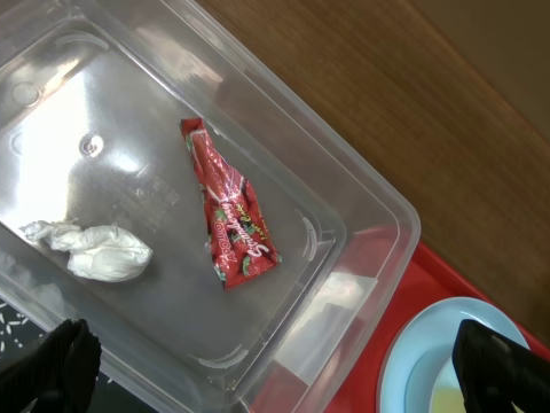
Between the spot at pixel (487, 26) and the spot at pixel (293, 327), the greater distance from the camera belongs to the spot at pixel (487, 26).
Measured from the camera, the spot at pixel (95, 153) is 287 mm away.
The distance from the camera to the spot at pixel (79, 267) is 246 mm.
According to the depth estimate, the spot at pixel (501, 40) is 463 mm from the camera.
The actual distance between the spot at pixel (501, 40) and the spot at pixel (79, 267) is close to 530 mm.
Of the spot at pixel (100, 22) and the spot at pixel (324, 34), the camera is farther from the spot at pixel (324, 34).
